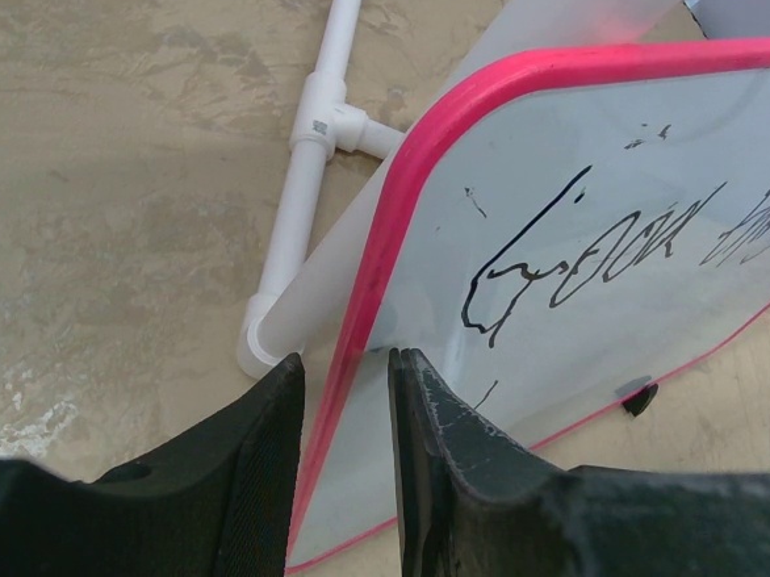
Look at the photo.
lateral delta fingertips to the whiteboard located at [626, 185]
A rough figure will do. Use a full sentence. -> For the fingers to line up with the whiteboard located at [626, 185], the hand should shift 7 cm right.
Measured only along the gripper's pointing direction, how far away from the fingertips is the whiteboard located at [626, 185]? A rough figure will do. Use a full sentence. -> Measured along the approach axis, the fingertips are short of the whiteboard located at [626, 185] by 3 cm.
